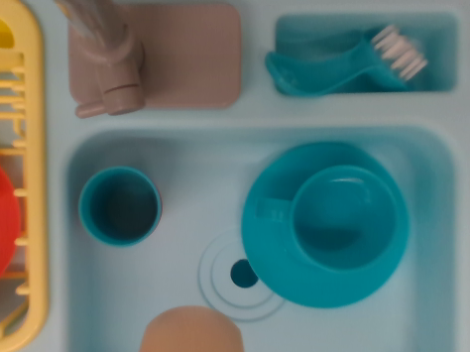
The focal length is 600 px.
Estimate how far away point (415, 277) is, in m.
0.363
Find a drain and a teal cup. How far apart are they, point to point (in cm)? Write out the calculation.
Drain: pixel (233, 290), depth ≈ 37.6 cm
Teal cup: pixel (338, 221), depth ≈ 36.7 cm
Gap in the image plane ≈ 7.6 cm
Depth gap = 37.6 - 36.7 = 0.9 cm
Total distance = √(gap in the image plane² + depth gap²) = √(7.6² + 0.9²) = 7.7 cm
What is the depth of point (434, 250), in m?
0.341
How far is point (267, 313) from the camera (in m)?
0.376
